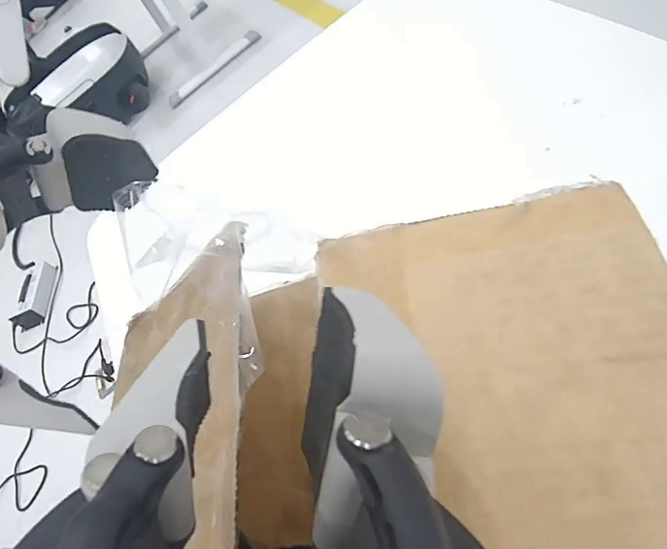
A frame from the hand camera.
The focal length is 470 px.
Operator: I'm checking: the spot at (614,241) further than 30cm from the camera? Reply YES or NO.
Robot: NO
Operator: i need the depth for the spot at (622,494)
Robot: 13cm
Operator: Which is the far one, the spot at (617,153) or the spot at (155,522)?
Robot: the spot at (617,153)
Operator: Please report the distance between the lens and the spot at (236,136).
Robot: 62cm
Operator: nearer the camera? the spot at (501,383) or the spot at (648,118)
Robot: the spot at (501,383)
